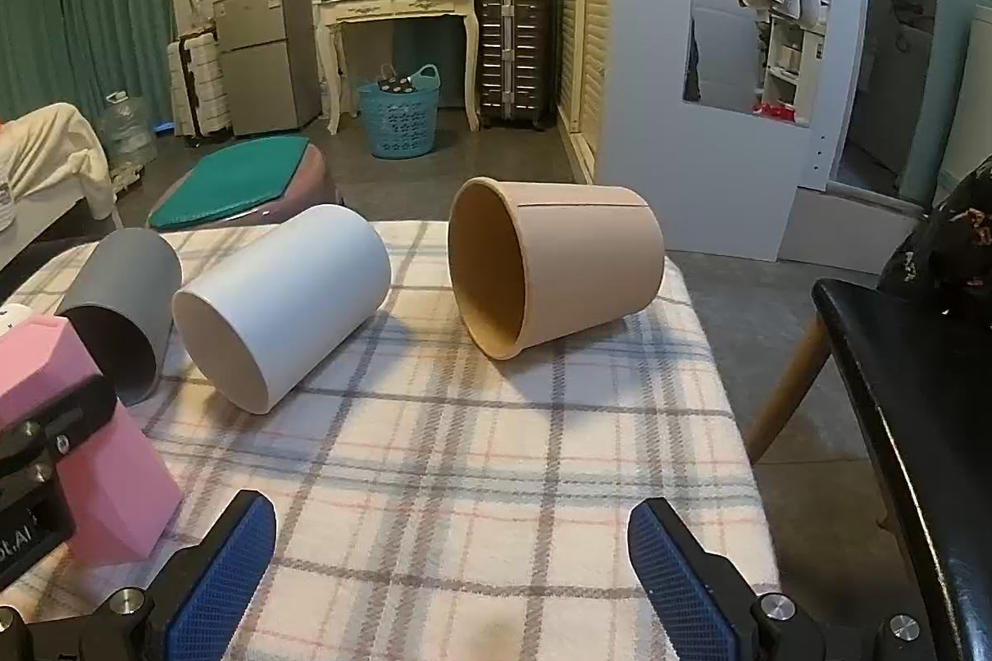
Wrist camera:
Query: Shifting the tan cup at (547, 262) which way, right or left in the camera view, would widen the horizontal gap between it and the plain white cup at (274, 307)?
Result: Right
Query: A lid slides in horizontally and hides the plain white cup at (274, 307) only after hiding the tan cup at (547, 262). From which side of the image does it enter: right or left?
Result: Right
